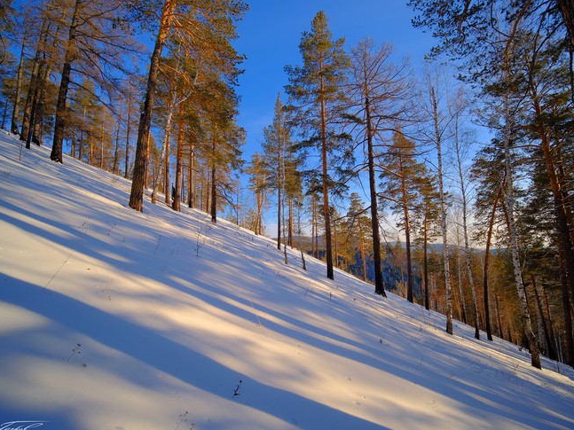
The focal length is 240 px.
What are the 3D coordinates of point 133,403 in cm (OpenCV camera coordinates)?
(-119, 147, 196)

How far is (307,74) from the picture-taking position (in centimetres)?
1161

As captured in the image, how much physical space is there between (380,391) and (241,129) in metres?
19.3

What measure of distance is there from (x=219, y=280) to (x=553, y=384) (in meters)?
9.29

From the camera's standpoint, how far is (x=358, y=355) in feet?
13.3

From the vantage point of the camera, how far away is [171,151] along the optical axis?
17.3 m

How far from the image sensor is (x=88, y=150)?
105 ft

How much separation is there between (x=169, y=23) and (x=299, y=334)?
10.8 meters

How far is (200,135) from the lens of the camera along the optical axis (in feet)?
51.4

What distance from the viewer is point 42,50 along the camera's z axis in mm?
11580

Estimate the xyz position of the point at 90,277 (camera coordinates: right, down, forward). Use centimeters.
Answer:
(-268, 85, 343)

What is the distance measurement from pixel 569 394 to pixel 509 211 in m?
5.06

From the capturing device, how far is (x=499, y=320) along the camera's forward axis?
2431 cm

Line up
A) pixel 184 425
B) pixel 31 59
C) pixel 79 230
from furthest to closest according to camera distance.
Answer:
pixel 31 59
pixel 79 230
pixel 184 425

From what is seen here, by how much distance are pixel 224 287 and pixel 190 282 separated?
0.67 meters

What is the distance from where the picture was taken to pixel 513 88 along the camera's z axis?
6.98 m

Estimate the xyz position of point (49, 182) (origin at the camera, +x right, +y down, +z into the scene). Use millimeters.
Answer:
(-6835, -949, 7196)

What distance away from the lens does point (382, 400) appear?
9.91ft

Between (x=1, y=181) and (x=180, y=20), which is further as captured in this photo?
(x=180, y=20)

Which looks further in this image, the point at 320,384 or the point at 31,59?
the point at 31,59

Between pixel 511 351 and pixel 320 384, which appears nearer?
pixel 320 384

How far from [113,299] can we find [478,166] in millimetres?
14656

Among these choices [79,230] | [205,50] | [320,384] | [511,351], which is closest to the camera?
[320,384]
